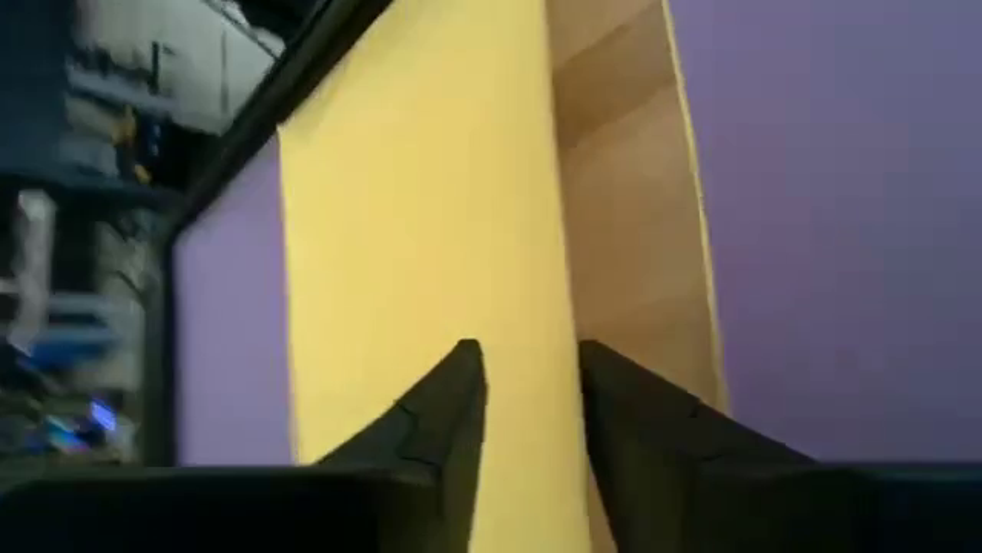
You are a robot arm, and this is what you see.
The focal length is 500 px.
**Question:** Camera view: the yellow sheet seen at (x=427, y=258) left or right of the gripper?
**Answer:** left

**Question:** Tell me whether the jaws would still fall short of the yellow sheet once pushed 20 cm along their axis. Return a boolean.
**Answer:** False

